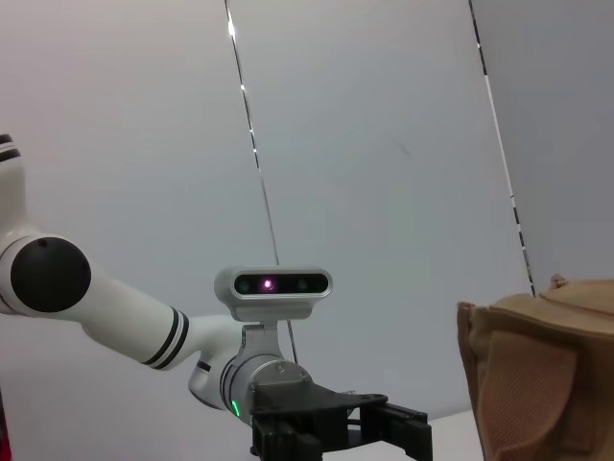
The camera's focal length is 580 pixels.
What's the camera depth reading for the spot at column 575, row 220? (Unit: centimeters)

85.5

From the camera, how far is the spot at column 474, row 104? (Unit: centimeters)

95.5

Is the spot at column 483, row 190 located more distant from the camera compared to the spot at column 83, row 391? True or false?

true

Guess how far the spot at column 584, row 271 is from the lens. (Unit: centimeters)

86.2

From this vantage point, how far off is the spot at column 68, row 232? (Unit: centimeters)

82.8

